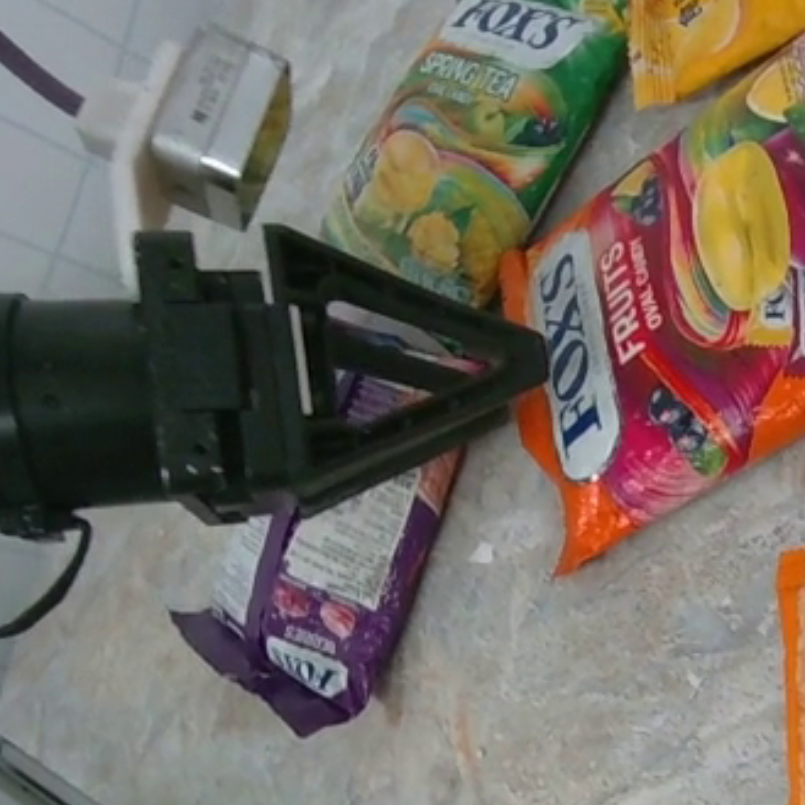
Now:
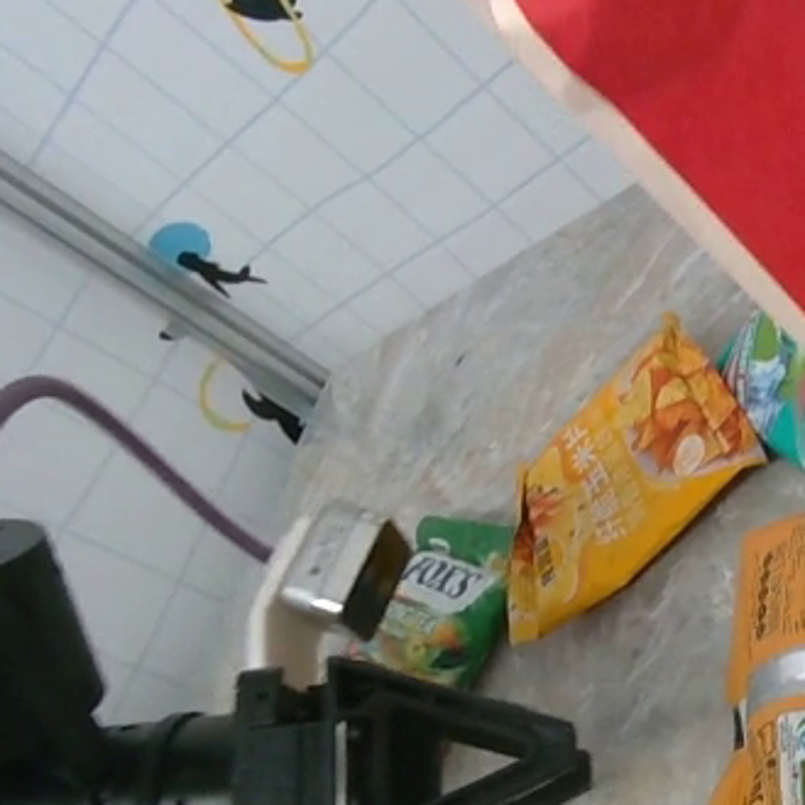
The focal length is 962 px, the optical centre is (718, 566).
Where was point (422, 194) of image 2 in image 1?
out of view
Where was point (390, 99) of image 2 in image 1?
out of view
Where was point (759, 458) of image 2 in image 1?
out of view
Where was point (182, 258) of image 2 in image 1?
out of view
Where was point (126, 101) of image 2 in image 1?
out of view
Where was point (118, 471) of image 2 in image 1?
out of view
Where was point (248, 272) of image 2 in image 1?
out of view
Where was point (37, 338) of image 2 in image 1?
out of view
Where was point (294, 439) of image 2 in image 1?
out of view
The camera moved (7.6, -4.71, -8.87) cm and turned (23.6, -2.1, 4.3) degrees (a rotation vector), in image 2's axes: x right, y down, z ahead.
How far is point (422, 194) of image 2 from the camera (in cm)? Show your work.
Same point in image 1: out of view, so can't triangulate
Depth: about 75.2 cm
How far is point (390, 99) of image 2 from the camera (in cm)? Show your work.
Same point in image 1: out of view, so can't triangulate
Depth: about 68.0 cm
